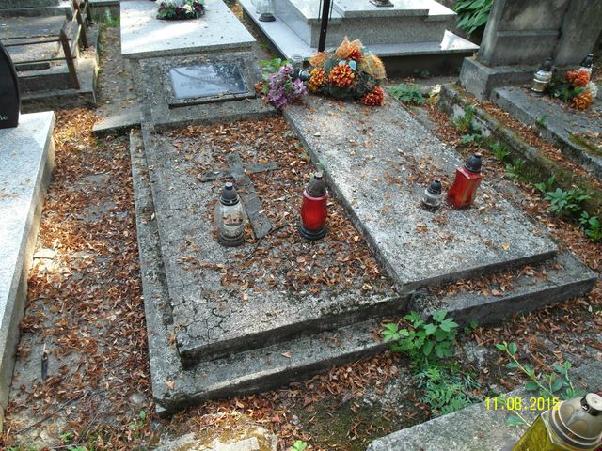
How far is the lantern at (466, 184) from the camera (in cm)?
193.5
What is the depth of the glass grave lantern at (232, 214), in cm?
169.5
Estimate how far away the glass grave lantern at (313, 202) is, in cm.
175.0
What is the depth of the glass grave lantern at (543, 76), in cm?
263.0
